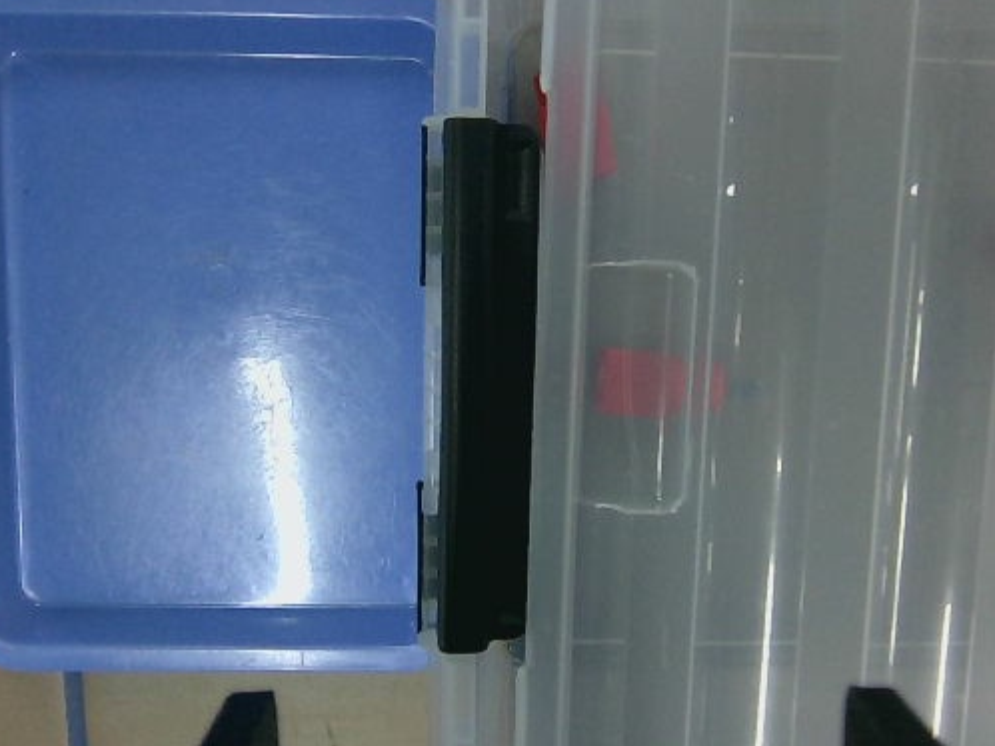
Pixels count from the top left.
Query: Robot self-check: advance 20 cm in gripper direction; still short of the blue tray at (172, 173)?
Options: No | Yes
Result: Yes
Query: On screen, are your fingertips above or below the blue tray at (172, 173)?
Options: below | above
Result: below
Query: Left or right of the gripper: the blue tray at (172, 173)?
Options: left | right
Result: left
